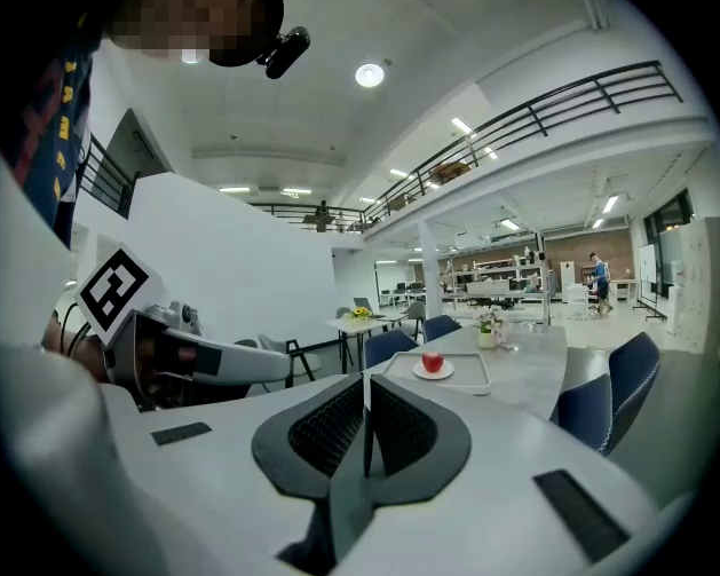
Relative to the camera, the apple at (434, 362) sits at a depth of 0.58 metres.
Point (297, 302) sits 2.78 metres from the camera.
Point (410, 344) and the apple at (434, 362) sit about 0.42 metres from each other.
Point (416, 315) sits 2.21 metres from the camera.
